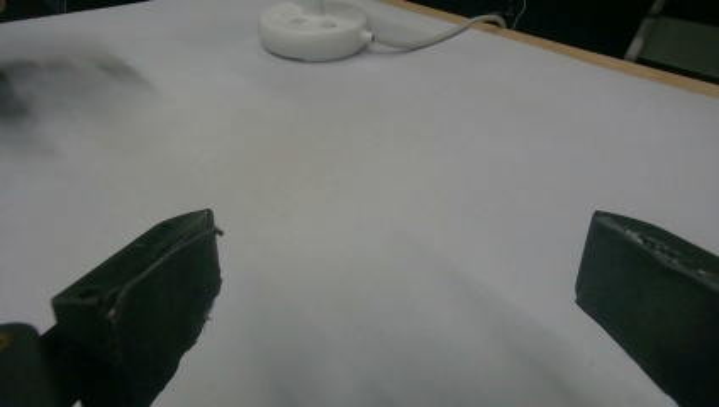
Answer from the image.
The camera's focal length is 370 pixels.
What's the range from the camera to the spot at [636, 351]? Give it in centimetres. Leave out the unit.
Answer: 6.8
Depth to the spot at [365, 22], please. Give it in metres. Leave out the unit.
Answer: 0.372
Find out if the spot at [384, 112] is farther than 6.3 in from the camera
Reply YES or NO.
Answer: YES.
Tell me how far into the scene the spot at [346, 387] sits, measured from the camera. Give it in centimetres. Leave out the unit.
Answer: 14.0
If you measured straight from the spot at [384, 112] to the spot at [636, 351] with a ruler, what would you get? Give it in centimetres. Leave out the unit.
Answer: 24.9
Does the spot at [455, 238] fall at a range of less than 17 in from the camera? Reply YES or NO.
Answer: YES.
